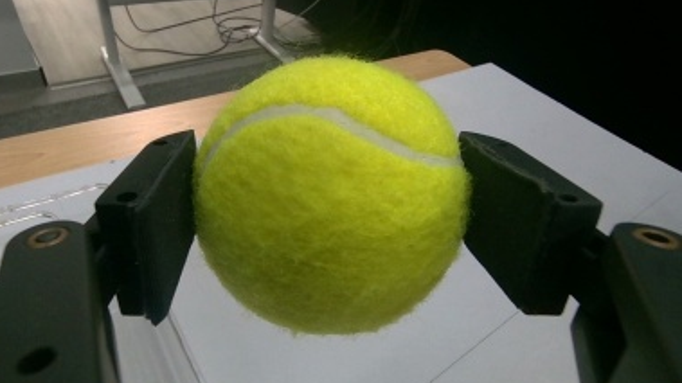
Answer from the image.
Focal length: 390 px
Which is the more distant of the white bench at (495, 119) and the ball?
the white bench
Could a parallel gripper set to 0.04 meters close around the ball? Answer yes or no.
no
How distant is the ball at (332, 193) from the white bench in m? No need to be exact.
around 0.52 meters
